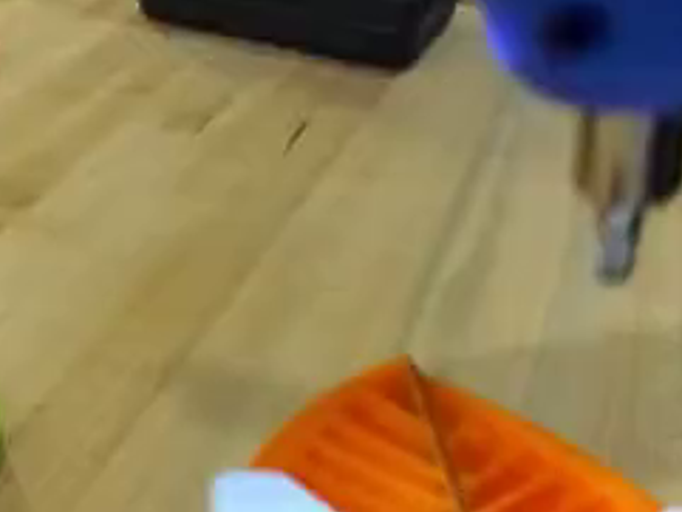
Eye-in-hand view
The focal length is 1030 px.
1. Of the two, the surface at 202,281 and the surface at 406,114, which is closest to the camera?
The surface at 202,281
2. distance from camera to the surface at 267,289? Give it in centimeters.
53.3 cm
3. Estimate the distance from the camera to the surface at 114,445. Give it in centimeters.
41.3 cm
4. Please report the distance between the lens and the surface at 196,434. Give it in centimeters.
42.8 cm
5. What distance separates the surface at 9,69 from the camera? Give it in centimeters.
74.9 cm
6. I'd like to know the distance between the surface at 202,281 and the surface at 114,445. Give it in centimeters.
13.5 cm
